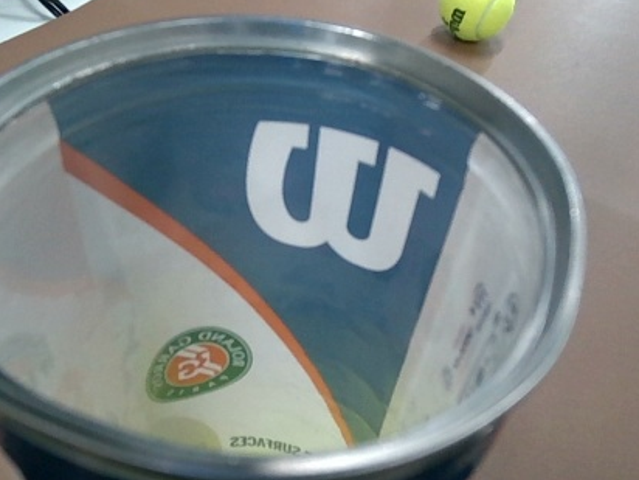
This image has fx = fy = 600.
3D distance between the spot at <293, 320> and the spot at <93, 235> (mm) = 52
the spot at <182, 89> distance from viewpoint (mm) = 116
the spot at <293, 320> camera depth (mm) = 146
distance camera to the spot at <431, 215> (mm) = 118
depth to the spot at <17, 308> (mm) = 101
